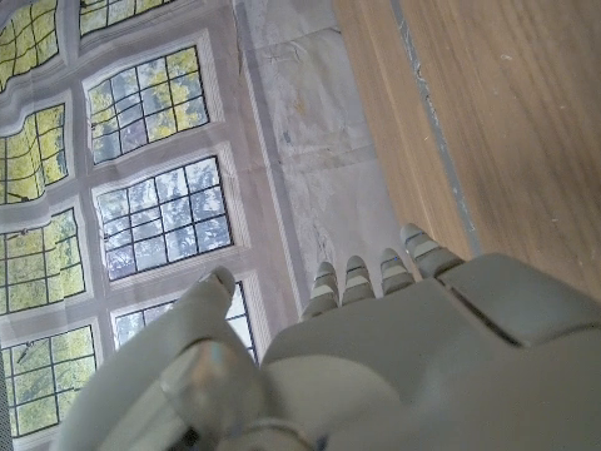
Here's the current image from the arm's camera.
(1) Compared with the point at column 441, row 171, is the point at column 58, row 142 farther from the camera?
A: Yes B: No
Solution: A
(2) Estimate the camera's range to the point at column 541, row 26.
A: 77mm B: 307mm C: 122mm D: 193mm
Solution: C
(3) Does the point at column 68, row 228 fall at a range of less than 350mm from the camera?
A: No B: Yes
Solution: A
(4) Along the viewing direction, how far away is the point at column 153, row 35?
A: 613mm B: 1248mm C: 874mm D: 1780mm
Solution: A
(5) How far apart are the point at column 68, row 228 and the point at column 153, row 35 in real space, point to point?
A: 198mm B: 414mm C: 45mm D: 95mm
Solution: B
